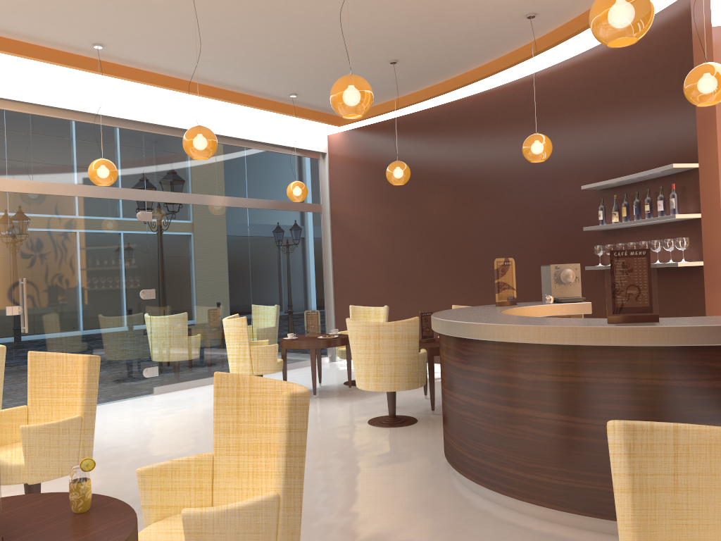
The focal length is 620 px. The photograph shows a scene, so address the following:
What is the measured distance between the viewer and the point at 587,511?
3300 millimetres

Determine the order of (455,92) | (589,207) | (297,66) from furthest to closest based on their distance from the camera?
(455,92)
(297,66)
(589,207)

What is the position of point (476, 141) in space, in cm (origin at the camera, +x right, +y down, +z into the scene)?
(156, -174, 842)

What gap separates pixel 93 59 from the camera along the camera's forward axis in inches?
278

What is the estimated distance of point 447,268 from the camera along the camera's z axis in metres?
8.85

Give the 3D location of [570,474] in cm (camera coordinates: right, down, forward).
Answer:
(113, 109, 335)

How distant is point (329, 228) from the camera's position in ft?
34.3

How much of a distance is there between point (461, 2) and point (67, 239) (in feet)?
16.7

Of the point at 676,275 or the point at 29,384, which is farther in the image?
the point at 676,275

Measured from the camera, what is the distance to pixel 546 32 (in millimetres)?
6875

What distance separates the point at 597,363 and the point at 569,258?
4201 millimetres

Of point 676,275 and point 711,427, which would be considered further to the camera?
point 676,275

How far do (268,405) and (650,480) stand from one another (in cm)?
155

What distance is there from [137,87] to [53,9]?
2.00 meters

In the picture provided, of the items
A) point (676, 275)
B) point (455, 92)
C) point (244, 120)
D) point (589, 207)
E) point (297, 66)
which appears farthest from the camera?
point (244, 120)

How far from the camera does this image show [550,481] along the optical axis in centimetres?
343

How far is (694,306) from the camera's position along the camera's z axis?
563cm

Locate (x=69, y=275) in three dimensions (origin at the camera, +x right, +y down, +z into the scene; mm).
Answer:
(-3394, 62, 7278)

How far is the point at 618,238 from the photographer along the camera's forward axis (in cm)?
658

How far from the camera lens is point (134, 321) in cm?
787

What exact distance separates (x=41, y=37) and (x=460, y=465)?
5.85m

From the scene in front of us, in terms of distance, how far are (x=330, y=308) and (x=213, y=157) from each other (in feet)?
10.4

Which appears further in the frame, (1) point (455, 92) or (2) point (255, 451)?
(1) point (455, 92)
